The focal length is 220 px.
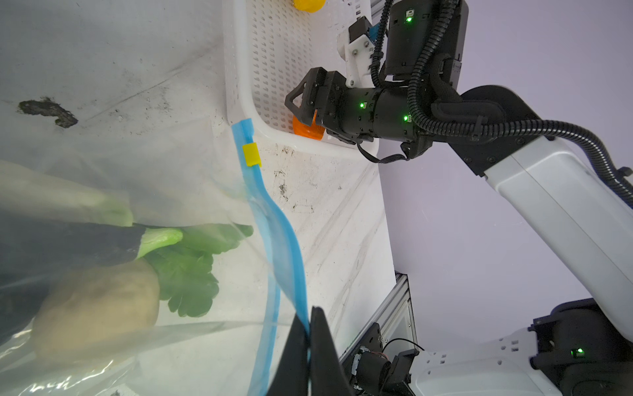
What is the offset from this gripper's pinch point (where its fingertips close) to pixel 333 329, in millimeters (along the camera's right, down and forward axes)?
(43, 191, 333)

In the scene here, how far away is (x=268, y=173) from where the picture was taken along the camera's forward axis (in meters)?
0.342

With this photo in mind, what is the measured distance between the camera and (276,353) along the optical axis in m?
0.320

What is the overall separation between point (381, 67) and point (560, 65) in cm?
43.5

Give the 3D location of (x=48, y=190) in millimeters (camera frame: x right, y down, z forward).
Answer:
(-212, -3, 179)

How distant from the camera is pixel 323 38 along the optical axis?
0.435 metres

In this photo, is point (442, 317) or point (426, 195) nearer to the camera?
point (426, 195)

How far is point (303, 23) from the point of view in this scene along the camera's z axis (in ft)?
1.367

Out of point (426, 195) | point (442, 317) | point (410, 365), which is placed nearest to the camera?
point (410, 365)

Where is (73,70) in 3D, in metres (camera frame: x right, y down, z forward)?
(-0.211, -0.103, 0.197)

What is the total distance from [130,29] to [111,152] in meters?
0.123

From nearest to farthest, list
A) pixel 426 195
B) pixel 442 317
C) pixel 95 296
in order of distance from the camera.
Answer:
1. pixel 95 296
2. pixel 426 195
3. pixel 442 317

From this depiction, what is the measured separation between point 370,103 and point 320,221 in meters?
0.228

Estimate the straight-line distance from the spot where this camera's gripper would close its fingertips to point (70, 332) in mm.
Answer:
189

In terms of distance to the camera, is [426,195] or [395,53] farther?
[426,195]

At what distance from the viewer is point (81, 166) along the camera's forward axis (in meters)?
0.196

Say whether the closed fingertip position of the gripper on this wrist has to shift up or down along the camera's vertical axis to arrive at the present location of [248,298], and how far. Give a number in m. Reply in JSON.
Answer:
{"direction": "down", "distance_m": 0.081}

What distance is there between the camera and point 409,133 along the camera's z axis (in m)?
0.226

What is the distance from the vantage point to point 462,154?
8.21 inches

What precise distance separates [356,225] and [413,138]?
0.308 metres

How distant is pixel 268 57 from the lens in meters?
0.351

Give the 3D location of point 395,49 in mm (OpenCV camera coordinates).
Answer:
(82, -132, 217)

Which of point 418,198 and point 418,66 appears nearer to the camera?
point 418,66

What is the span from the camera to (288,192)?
370 millimetres

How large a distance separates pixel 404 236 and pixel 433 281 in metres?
0.143

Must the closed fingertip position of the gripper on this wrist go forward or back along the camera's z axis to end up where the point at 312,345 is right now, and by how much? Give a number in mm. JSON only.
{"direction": "back", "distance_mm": 22}

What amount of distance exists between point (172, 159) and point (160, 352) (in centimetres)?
18.6
